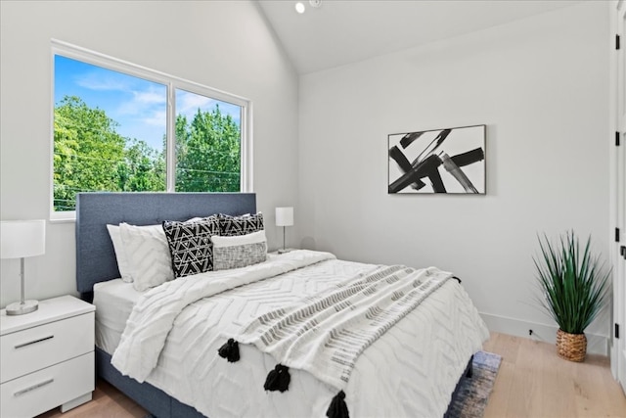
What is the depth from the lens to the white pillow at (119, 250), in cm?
251.8
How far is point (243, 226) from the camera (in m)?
2.993
